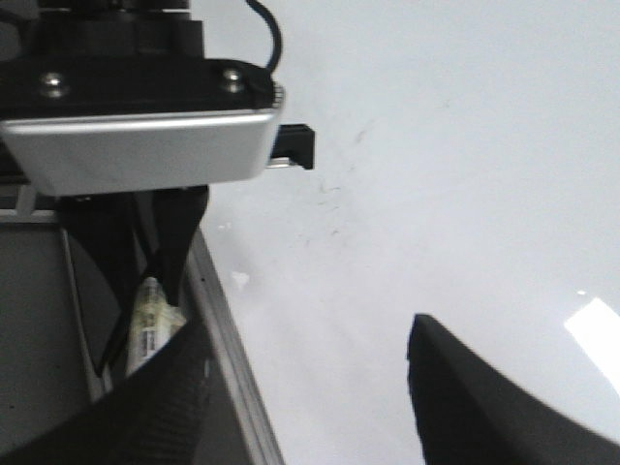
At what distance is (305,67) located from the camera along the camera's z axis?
0.433 metres

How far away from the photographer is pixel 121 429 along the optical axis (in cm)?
6.9

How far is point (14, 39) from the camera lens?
22.3 cm

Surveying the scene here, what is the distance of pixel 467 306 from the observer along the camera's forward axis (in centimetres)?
30.4

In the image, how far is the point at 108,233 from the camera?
7.97 inches

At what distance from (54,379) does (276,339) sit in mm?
958

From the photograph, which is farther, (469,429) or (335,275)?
(335,275)

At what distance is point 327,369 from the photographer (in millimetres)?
303

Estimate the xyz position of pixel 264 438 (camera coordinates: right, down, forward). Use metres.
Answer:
(-0.029, 0.130, 0.288)

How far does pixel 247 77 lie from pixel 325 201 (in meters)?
0.234

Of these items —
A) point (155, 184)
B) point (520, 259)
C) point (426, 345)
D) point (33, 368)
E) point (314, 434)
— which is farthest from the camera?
point (33, 368)

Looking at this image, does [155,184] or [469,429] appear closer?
[469,429]

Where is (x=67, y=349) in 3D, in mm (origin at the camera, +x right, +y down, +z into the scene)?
(-576, 297, 1118)

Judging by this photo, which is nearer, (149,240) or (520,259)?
(149,240)

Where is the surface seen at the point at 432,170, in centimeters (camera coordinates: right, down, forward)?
(8.9, -3.8, 35.4)

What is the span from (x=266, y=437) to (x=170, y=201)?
0.168m

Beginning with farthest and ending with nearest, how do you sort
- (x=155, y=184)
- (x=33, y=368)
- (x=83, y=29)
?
1. (x=33, y=368)
2. (x=83, y=29)
3. (x=155, y=184)

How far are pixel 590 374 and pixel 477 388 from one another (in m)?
0.240

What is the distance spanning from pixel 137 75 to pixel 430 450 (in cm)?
11.3

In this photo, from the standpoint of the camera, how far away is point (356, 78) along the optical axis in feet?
1.352

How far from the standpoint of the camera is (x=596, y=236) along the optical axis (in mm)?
308

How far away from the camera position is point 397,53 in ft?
1.365

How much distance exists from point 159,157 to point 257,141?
26 mm
